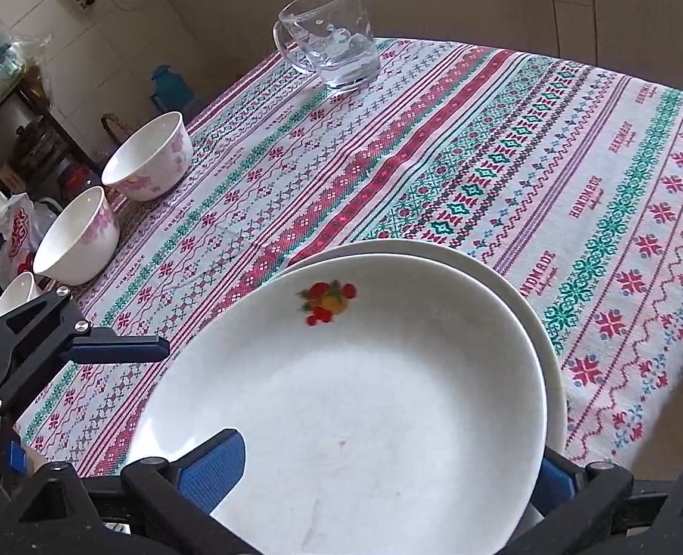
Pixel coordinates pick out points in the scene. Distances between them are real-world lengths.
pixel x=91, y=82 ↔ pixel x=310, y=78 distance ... 60 in
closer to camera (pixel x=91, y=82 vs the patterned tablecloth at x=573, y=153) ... The patterned tablecloth at x=573, y=153
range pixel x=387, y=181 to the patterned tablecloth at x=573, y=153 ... 5 in
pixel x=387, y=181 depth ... 12 in
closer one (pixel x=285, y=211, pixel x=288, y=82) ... Pixel x=285, y=211
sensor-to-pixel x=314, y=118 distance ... 16 in
